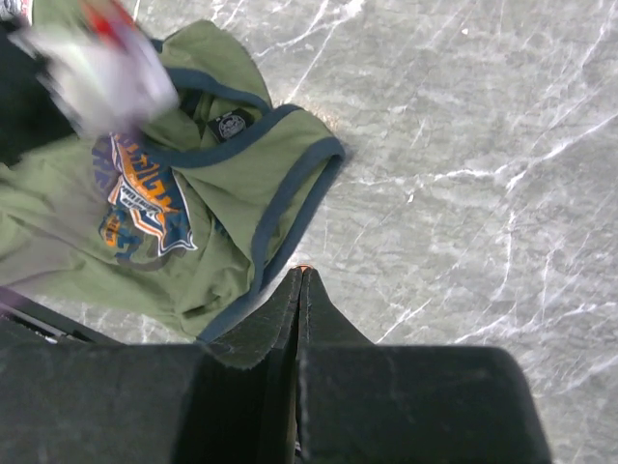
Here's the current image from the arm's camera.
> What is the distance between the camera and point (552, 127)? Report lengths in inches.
Maybe 12.8in.
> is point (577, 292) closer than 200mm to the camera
No.
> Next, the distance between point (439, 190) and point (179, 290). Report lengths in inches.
That's roughly 11.5in.
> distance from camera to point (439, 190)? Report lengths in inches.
Depth: 13.9in.
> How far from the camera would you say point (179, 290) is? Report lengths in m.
It's roughly 0.415m from the lens.
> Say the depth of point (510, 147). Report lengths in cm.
Roughly 33.5cm from the viewpoint.
